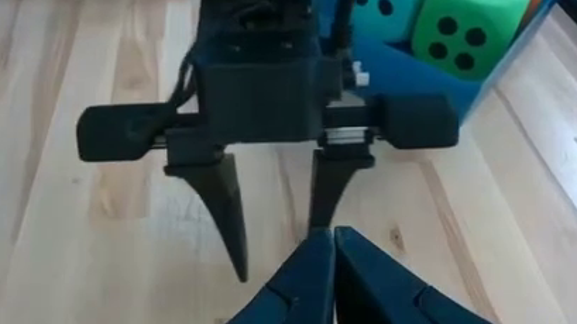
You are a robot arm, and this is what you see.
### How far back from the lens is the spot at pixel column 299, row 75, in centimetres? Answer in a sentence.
Its depth is about 17.1 cm.

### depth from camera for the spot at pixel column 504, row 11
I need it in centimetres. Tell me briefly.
36.9 cm or so.

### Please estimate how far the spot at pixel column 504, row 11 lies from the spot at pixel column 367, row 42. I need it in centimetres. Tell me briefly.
roughly 11.4 cm

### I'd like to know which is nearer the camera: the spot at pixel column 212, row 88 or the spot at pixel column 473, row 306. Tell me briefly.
Going with the spot at pixel column 212, row 88.

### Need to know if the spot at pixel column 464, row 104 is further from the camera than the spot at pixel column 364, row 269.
Yes

